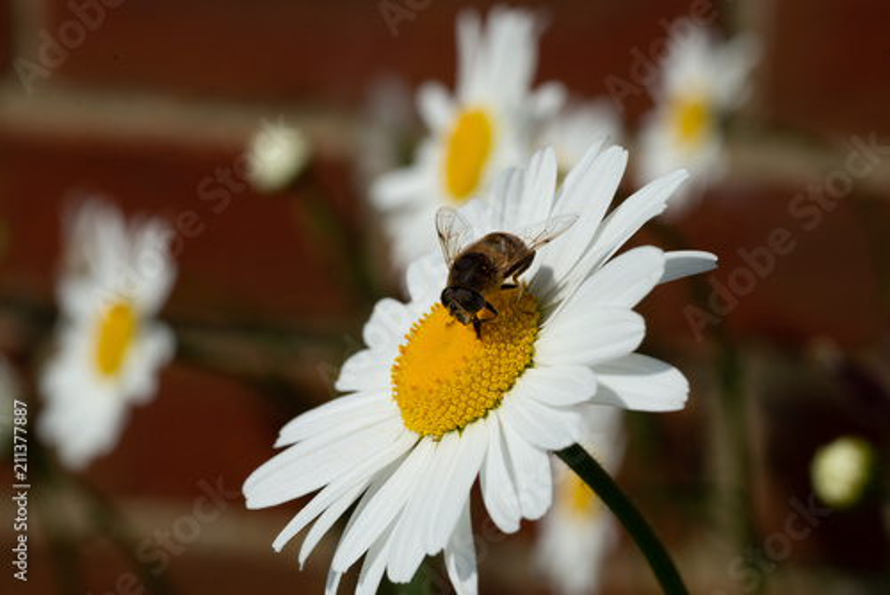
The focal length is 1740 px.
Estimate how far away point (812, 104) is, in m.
0.262
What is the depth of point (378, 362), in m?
0.189
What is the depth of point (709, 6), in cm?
26.7
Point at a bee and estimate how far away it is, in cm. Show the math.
Location: (486, 262)
Endpoints: (442, 296), (575, 216)
Size in the image = sqrt((575 - 442)^2 + (296 - 216)^2) = 155 px
Actual size ≈ 1.6 cm
Distance from the camera = focal length * actual size / size in the image = 1740 * 1.6 / 155 = 18.0 cm
